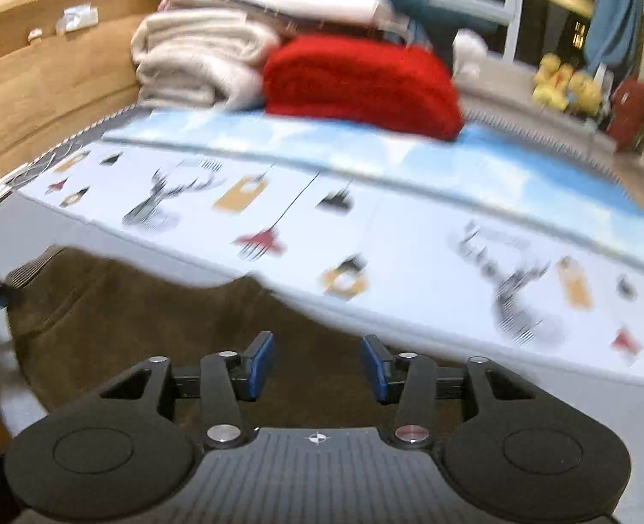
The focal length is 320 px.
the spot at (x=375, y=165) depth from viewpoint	0.670 metres
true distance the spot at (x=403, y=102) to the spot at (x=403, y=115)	0.039 metres
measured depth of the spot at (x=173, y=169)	0.634 metres
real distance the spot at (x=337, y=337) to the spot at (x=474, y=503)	0.250 metres
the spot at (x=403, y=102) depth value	0.735 metres
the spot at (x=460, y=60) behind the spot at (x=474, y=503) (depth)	1.001 metres
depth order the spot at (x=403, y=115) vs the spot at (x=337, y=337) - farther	the spot at (x=403, y=115)
